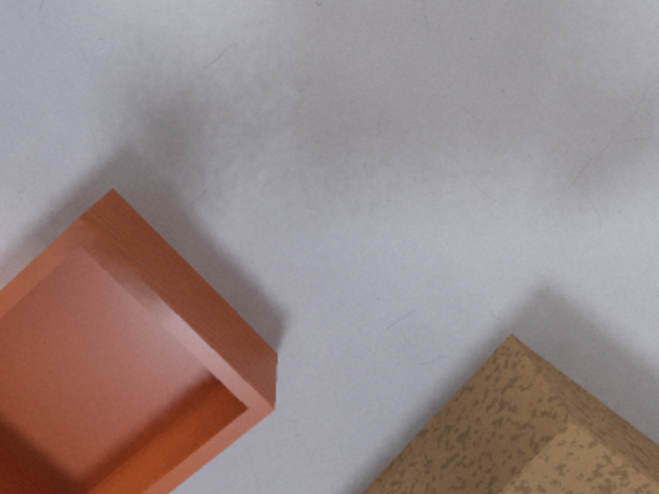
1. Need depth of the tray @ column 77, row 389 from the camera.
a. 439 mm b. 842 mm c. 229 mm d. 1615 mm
c
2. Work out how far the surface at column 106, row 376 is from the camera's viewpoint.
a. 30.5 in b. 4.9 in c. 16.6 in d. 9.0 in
d
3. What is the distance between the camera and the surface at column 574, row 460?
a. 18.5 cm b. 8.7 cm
a
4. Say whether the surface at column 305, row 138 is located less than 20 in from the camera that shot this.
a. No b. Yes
b
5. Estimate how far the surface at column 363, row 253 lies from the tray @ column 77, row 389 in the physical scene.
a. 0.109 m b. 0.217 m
a
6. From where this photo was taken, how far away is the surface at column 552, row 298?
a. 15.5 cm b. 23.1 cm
b
